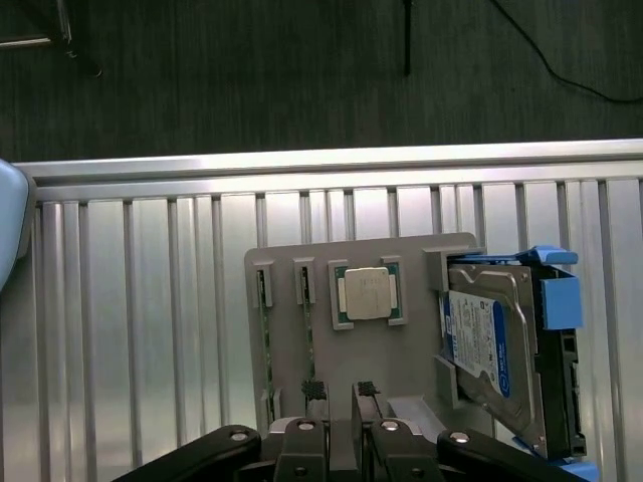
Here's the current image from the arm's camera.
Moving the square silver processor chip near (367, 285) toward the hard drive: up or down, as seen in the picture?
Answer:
down
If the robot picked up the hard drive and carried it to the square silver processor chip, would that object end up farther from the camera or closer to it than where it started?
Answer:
farther
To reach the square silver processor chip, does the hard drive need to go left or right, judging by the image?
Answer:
left
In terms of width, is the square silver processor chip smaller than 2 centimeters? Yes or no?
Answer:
No
